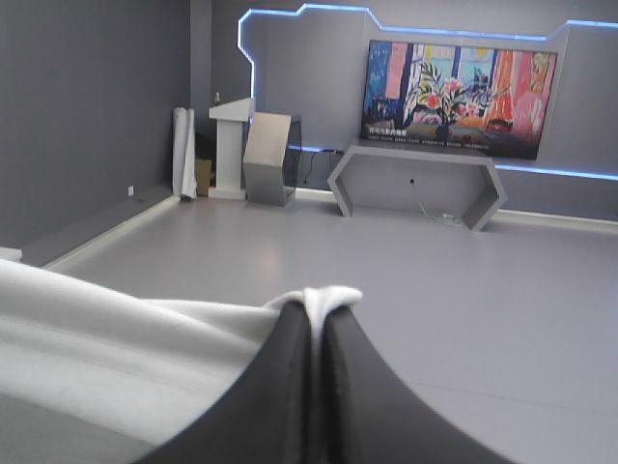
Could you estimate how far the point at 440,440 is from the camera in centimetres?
6.4

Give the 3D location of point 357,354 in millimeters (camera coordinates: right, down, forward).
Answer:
(9, 28, 91)

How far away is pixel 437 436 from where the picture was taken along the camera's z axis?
65mm

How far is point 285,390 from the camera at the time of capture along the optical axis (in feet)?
0.26

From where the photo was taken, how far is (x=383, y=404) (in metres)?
0.07

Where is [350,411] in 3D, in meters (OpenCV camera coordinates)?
(0.006, 0.031, 0.073)

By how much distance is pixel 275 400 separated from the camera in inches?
3.00

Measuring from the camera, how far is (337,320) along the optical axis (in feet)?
0.34

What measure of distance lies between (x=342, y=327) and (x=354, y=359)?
1.3 cm

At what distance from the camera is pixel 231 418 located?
71mm

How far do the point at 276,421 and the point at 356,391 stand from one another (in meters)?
0.01

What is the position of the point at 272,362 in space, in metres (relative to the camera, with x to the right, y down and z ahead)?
(-0.007, 0.028, 0.089)

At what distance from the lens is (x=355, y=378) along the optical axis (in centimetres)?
8.3

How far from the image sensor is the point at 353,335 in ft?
0.32
